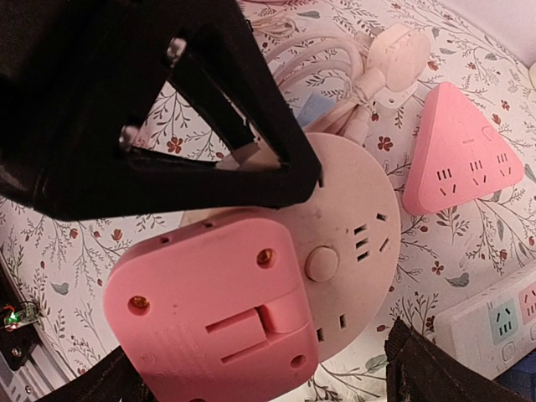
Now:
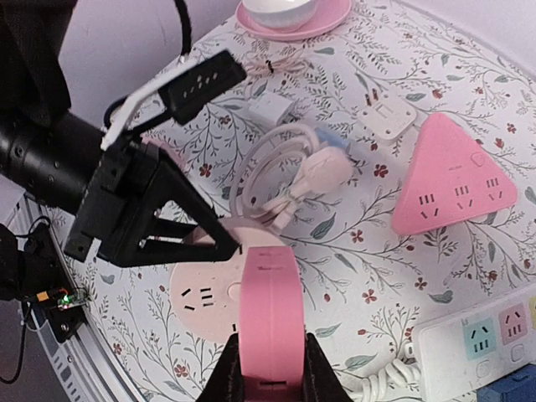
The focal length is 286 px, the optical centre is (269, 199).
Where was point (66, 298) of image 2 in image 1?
[13, 316]
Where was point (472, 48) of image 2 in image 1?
[460, 24]
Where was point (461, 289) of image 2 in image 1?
[476, 270]
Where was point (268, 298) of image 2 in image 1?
moved
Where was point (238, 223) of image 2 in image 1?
moved
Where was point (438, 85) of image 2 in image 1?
[432, 57]
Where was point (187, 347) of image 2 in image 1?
hidden
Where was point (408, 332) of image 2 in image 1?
[429, 323]
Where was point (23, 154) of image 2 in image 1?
moved
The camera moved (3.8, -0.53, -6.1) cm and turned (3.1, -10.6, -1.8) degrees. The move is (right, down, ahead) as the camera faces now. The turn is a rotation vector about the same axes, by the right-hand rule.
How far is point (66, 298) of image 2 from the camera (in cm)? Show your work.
Same point in image 1: (13, 316)
Lens distortion: too large to triangulate
Depth by eye ≈ 30.2 cm
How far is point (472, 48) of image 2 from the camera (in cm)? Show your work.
Same point in image 1: (460, 24)
Lens distortion: too large to triangulate
Depth by eye ≈ 33.7 cm
